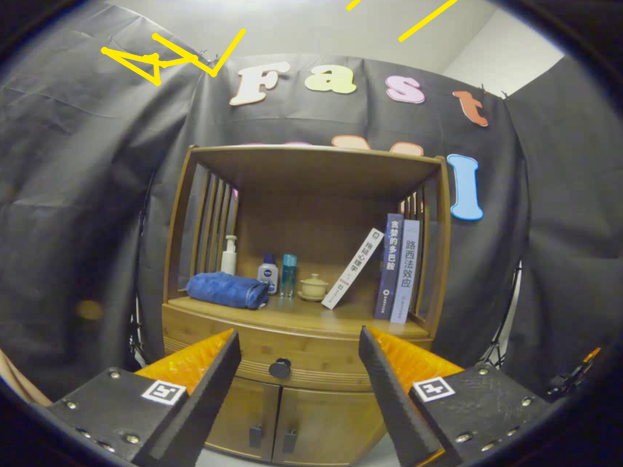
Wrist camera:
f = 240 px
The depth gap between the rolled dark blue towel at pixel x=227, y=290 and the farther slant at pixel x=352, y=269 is 8.9 centimetres.
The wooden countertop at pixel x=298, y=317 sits 46.0 centimetres from the camera.
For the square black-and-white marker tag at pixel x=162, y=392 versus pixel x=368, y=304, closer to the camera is the square black-and-white marker tag at pixel x=162, y=392.
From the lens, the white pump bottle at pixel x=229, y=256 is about 66.1 centimetres away.
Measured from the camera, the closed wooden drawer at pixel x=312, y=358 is 36.3 centimetres away.
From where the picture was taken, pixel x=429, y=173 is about 46.5 centimetres away.
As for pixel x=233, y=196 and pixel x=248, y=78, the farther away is pixel x=248, y=78.
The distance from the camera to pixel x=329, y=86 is 90.7 centimetres.
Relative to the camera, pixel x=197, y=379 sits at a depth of 7.5 centimetres.
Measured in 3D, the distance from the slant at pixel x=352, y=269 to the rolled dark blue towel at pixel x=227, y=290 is 28.8 centimetres.
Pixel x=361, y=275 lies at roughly 69.9 centimetres from the camera.
